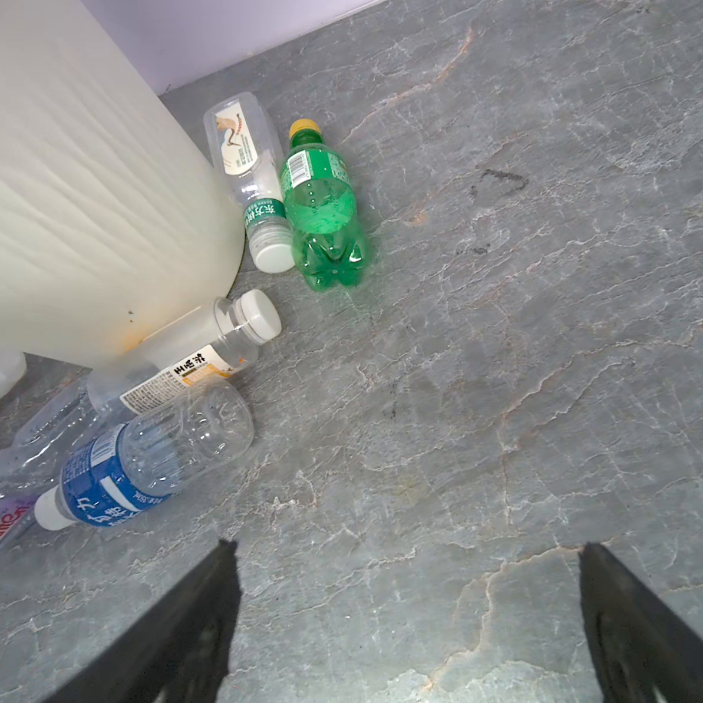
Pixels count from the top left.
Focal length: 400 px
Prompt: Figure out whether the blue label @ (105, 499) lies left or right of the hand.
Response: Left.

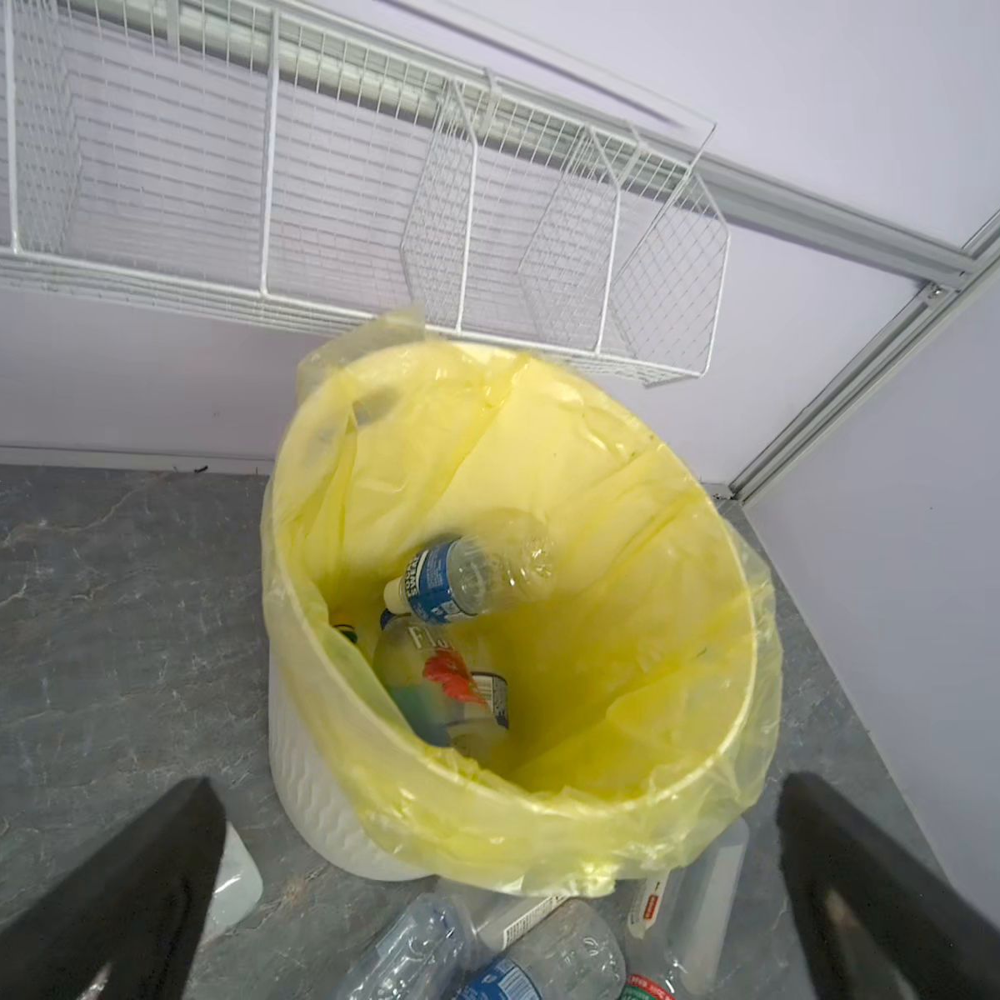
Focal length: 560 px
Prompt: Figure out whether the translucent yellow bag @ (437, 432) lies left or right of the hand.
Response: Left.

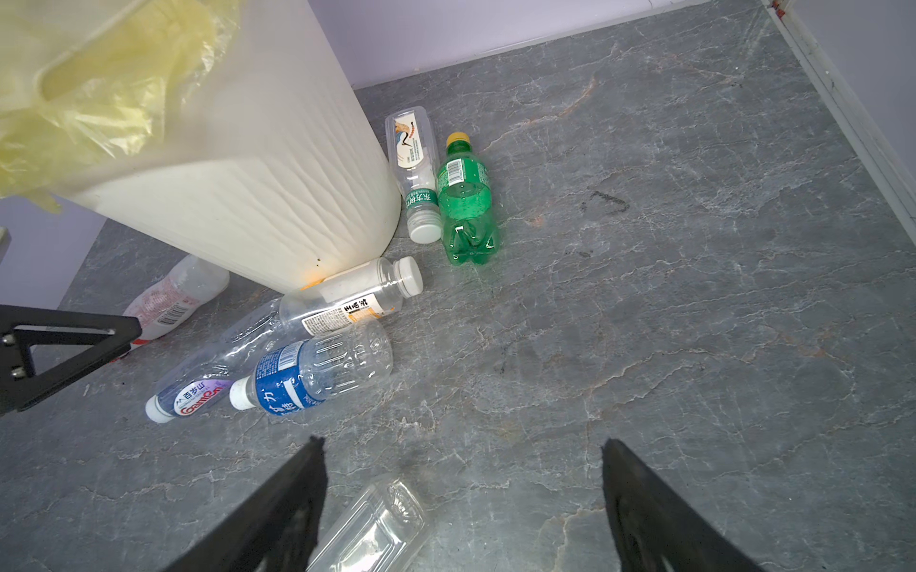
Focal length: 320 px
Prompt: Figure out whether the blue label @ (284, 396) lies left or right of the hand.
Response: Left.

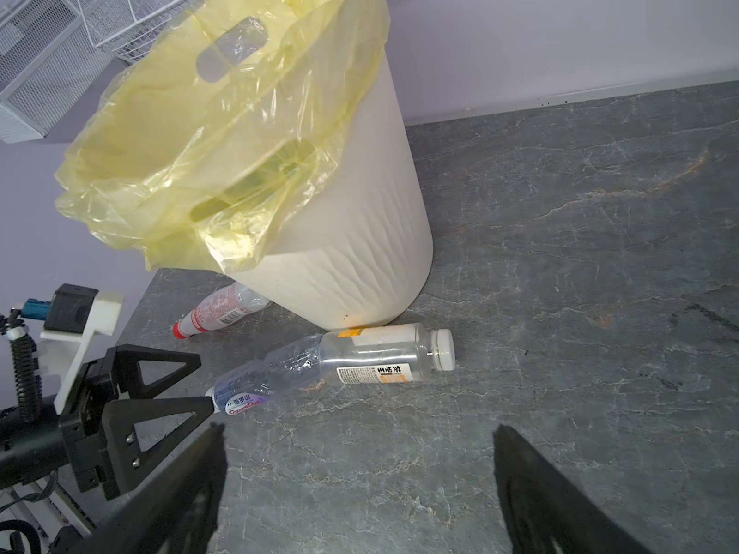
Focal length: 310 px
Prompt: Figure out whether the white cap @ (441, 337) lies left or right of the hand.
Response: Right.

